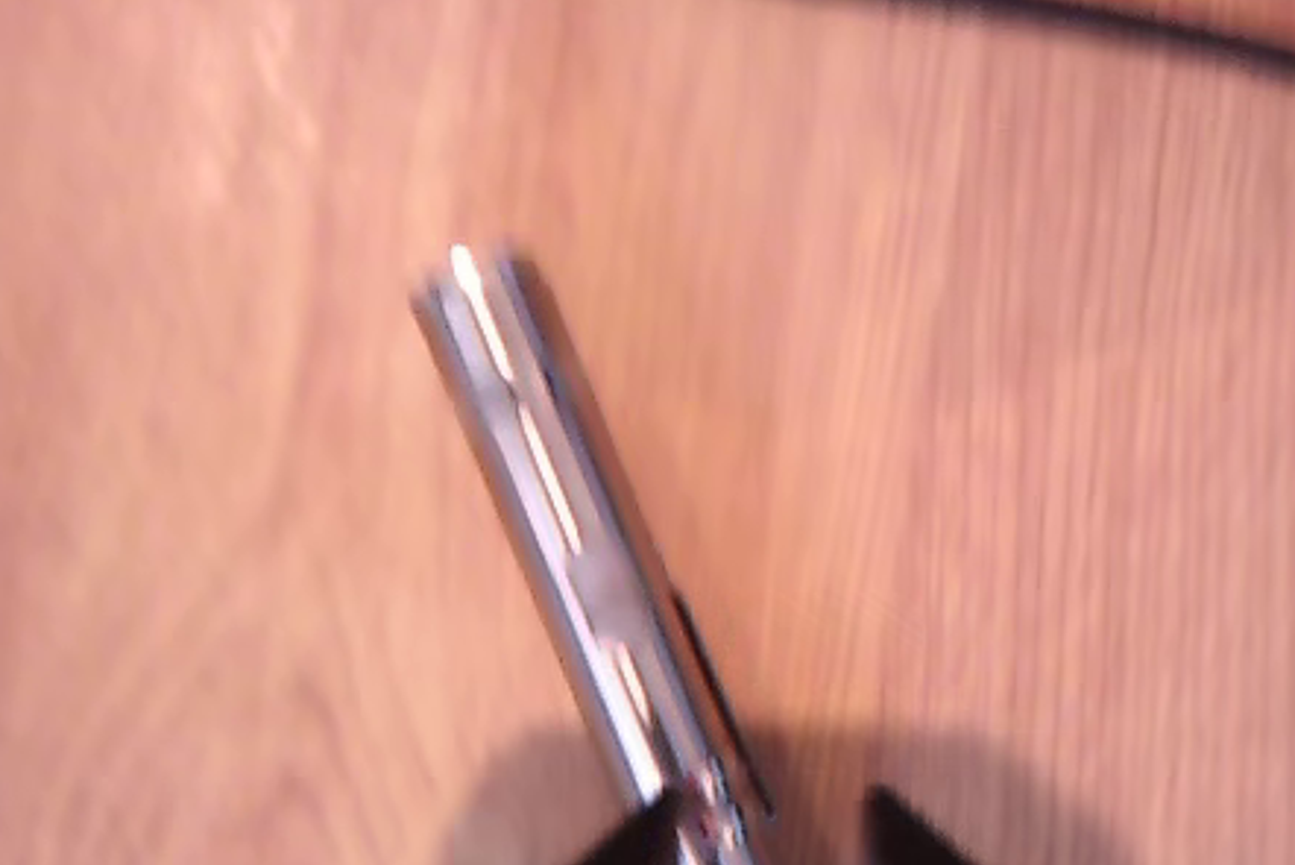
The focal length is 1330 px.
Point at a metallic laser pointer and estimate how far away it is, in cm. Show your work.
Pixel: (640, 675)
Edges: (570, 677), (688, 625)
Apparent size = √((688 - 570)² + (677 - 625)²) = 129 px
Physical size ≈ 1.7 cm
Distance = focal length · physical size / apparent size = 1330 · 1.7 / 129 = 17.5 cm
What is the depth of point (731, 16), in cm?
18.3
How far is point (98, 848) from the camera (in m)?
0.177
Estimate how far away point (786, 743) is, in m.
0.191
